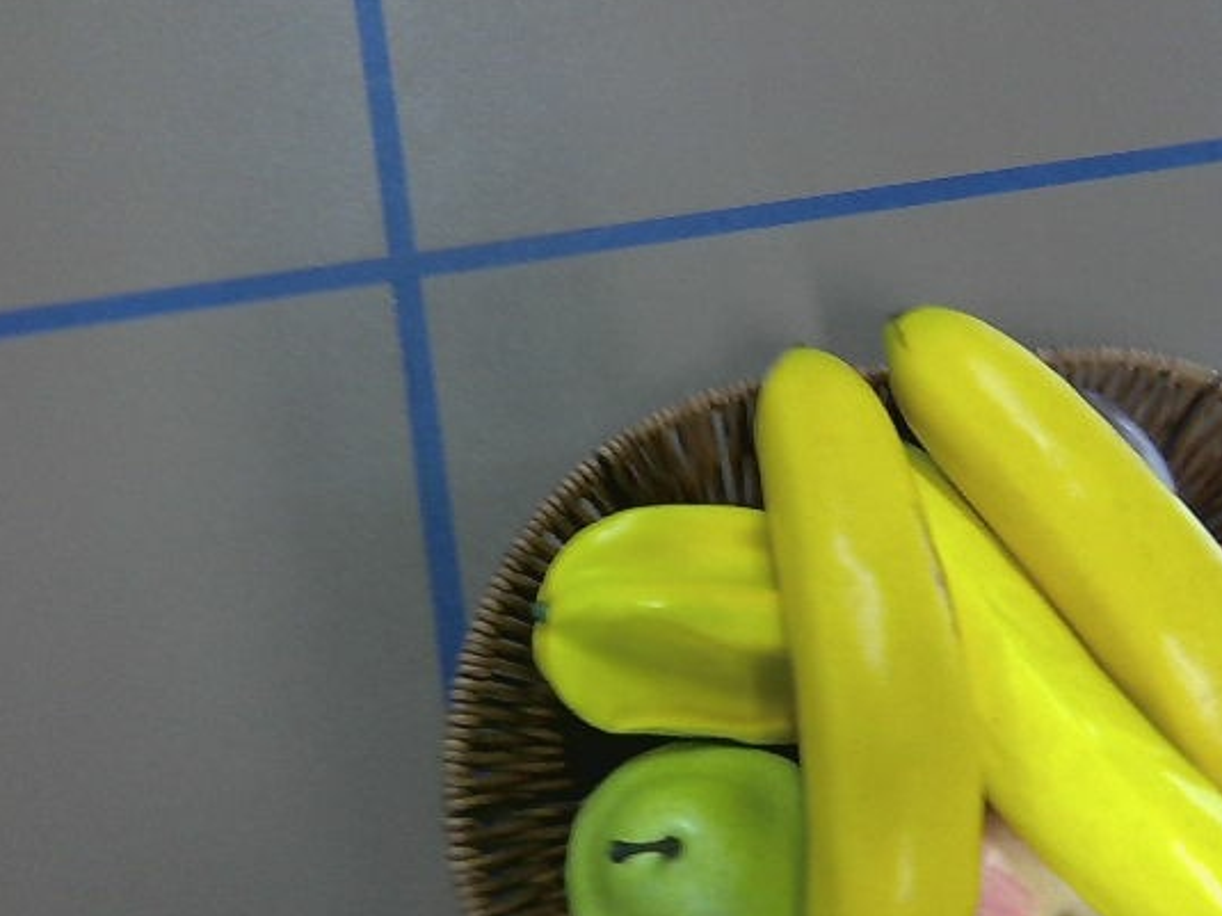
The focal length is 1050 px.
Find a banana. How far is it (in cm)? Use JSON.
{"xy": [885, 706], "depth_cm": 23.3}
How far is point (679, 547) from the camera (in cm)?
28.7
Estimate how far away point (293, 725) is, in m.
0.33
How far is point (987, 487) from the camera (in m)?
0.28
